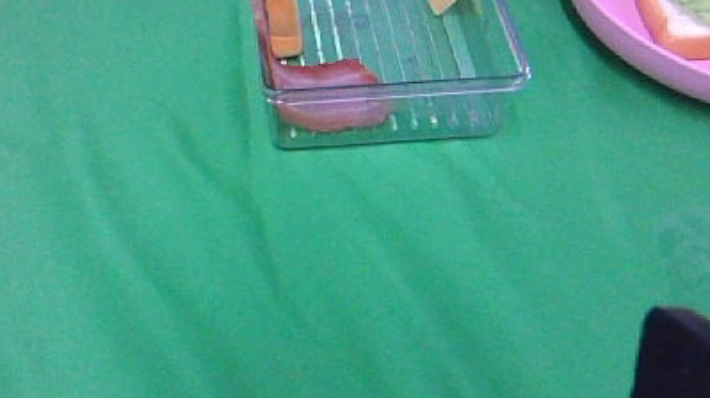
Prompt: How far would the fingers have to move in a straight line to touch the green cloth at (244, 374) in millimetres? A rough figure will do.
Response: 268

